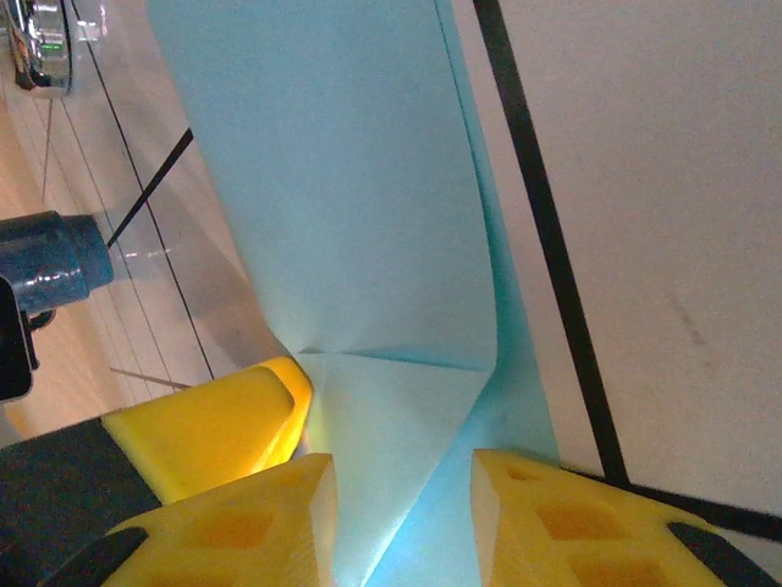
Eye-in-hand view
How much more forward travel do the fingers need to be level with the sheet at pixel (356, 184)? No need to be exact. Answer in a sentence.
Ignoring sideways offset, the sheet at pixel (356, 184) is ahead of the fingertips along the gripper's axis by 3 cm.
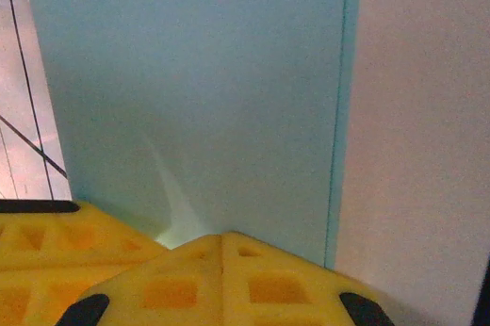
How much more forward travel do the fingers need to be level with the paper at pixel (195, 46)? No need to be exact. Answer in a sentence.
Ignoring sideways offset, the paper at pixel (195, 46) is ahead of the fingertips along the gripper's axis by 1 cm.
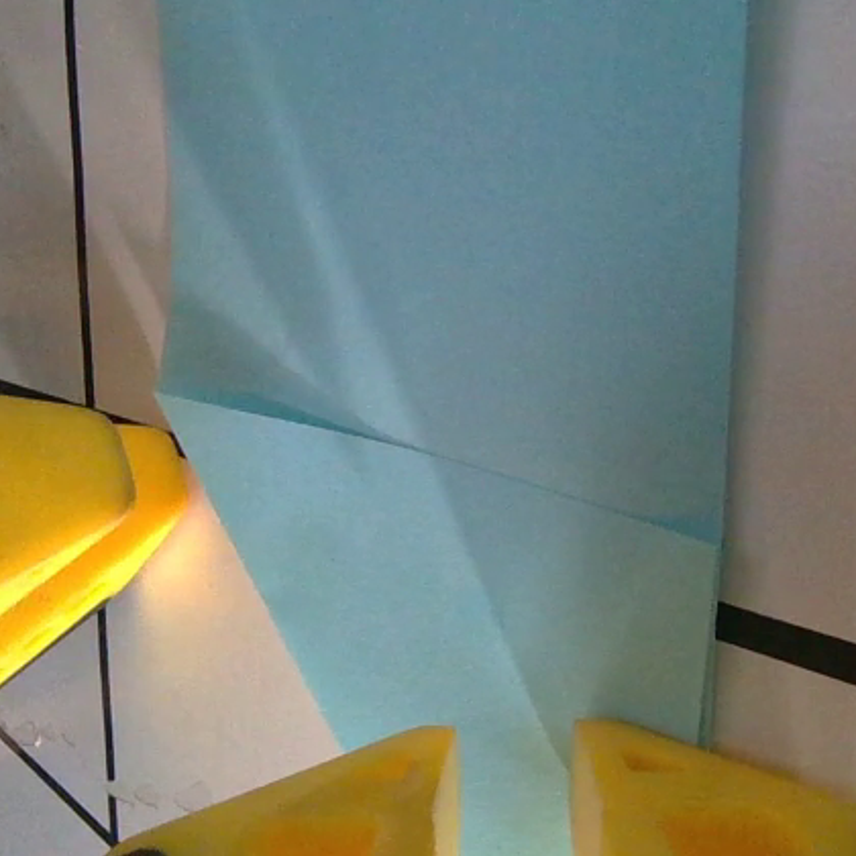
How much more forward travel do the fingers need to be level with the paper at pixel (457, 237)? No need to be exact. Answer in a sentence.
Ignoring sideways offset, the paper at pixel (457, 237) is ahead of the fingertips along the gripper's axis by 3 cm.
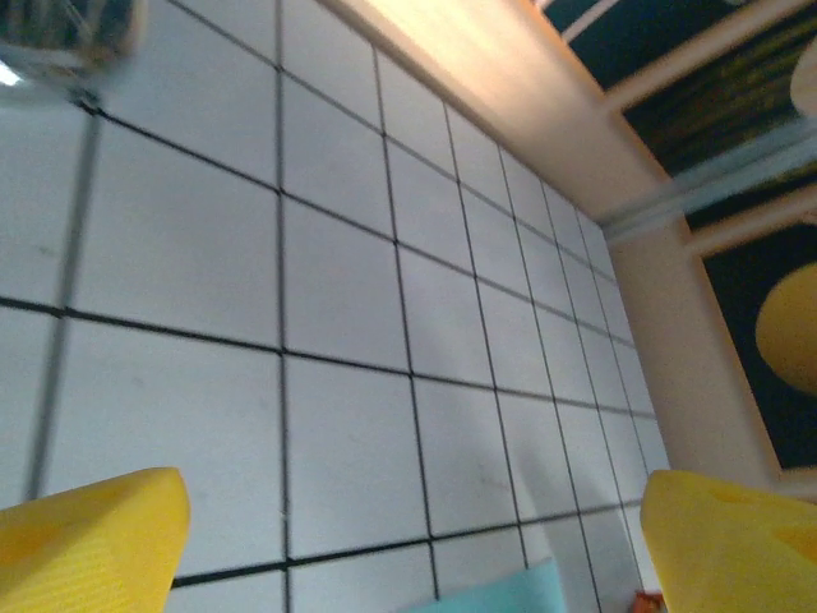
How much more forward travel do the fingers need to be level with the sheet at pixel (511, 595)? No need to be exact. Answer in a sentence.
Ignoring sideways offset, the sheet at pixel (511, 595) is ahead of the fingertips along the gripper's axis by 14 cm.
